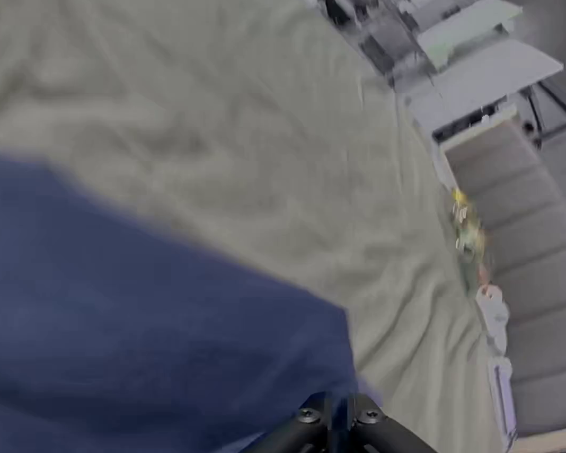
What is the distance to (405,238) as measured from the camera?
0.404m

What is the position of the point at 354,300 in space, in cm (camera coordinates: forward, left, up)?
(25.4, -6.2, -6.5)

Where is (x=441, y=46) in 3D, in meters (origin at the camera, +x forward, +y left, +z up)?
(2.970, -1.805, 2.300)

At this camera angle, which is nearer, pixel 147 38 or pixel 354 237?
pixel 147 38

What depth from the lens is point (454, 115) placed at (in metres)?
2.414

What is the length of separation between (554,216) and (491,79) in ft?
8.221

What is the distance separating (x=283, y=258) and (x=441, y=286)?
336 mm

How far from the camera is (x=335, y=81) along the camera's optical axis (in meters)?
0.496

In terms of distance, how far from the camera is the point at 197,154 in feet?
0.674

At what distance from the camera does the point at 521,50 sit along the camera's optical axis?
2.164m

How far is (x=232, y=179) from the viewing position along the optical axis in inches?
8.60

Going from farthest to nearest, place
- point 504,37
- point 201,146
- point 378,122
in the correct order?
point 504,37
point 378,122
point 201,146

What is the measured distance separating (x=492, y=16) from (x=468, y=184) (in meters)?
3.652

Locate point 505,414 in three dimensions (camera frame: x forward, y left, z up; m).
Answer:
(0.429, -0.461, -0.395)

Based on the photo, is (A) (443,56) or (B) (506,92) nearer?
(B) (506,92)

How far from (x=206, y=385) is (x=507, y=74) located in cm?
332.4

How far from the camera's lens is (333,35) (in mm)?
705

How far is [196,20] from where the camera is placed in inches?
11.08

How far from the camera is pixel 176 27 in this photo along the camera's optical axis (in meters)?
0.251

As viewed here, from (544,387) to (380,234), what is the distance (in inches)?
25.06

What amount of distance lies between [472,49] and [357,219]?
411.5 cm

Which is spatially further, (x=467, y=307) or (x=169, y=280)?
(x=467, y=307)

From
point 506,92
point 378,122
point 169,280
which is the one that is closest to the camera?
point 169,280
